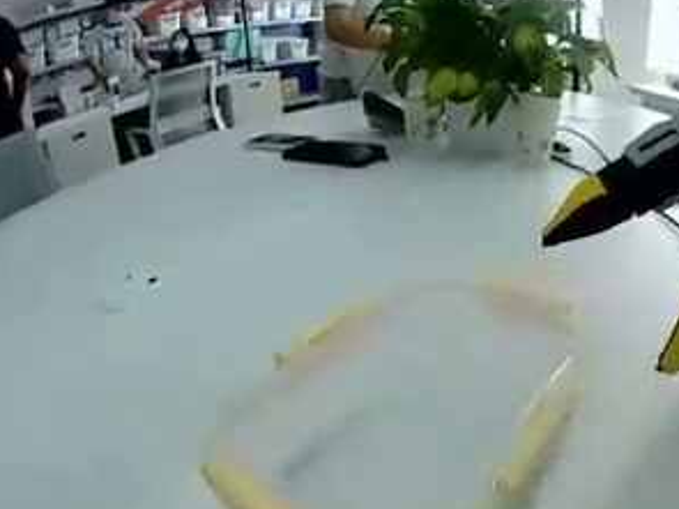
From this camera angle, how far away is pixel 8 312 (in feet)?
1.445

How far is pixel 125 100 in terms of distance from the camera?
2.931 metres

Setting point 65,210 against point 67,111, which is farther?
point 67,111

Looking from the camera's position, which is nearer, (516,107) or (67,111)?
(516,107)

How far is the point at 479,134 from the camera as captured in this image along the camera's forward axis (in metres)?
0.752

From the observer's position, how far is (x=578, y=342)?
0.317 meters

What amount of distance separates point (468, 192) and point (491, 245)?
0.525 ft

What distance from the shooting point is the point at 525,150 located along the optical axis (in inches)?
28.87

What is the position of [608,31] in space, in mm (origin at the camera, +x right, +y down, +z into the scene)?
(2445, -2337, 3859)

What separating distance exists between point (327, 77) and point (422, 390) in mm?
1574

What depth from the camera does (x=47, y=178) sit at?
941 millimetres

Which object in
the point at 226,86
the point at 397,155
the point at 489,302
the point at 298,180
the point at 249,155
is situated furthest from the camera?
the point at 226,86

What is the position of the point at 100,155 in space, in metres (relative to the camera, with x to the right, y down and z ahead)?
(-1.502, -0.695, 2.790)

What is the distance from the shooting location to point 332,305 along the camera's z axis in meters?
0.380

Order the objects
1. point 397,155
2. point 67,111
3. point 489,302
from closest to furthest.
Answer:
point 489,302 < point 397,155 < point 67,111

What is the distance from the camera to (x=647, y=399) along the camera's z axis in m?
0.258

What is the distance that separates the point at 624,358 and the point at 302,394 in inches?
8.89

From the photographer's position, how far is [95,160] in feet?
9.109

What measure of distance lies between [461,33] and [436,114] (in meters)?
0.163

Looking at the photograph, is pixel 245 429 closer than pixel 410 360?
Yes

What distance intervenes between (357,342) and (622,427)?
185 millimetres

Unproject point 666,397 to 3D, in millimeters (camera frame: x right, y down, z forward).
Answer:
(215, 84, 257)

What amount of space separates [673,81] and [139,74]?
14.385 feet
